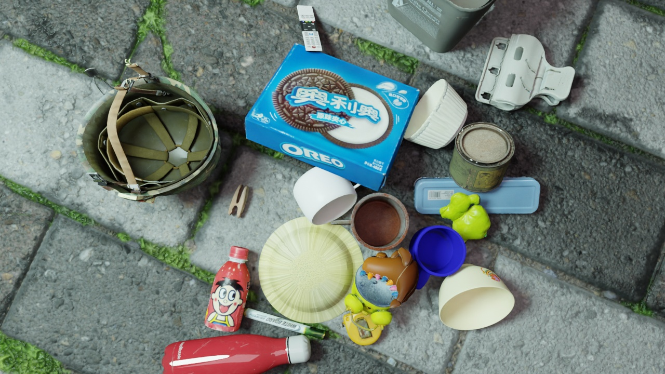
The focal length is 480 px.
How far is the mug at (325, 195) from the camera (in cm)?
79.2
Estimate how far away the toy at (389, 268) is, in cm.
72.7
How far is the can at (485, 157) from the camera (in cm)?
77.0
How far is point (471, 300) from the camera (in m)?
0.738
